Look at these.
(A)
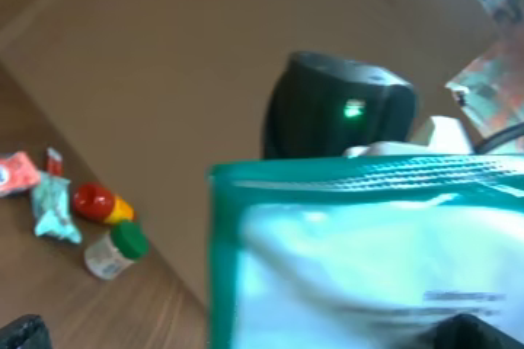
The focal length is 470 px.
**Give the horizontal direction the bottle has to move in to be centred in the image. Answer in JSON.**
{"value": "right"}

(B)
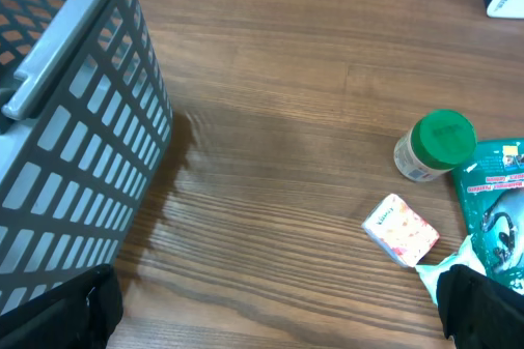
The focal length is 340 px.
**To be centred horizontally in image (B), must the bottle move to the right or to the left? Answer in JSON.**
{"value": "left"}

